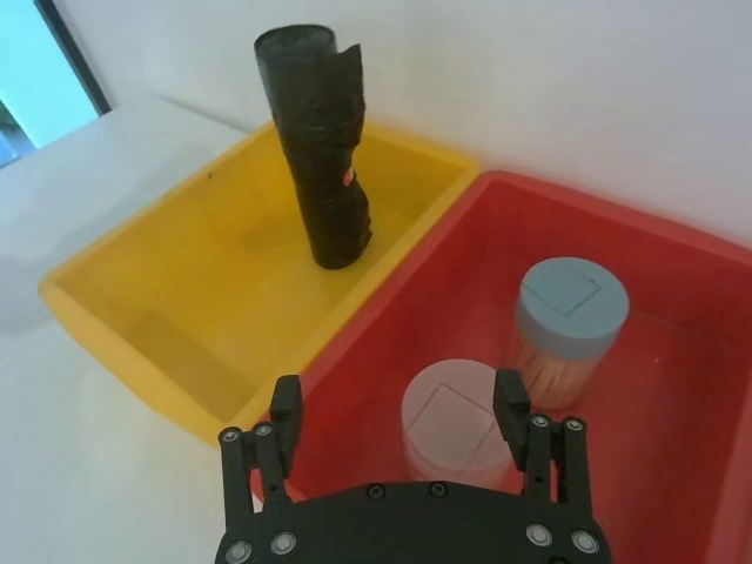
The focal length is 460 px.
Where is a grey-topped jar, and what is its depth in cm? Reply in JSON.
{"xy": [572, 304], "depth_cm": 22.4}
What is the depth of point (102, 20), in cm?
55.4
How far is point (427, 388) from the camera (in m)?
0.204
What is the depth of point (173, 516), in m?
0.264
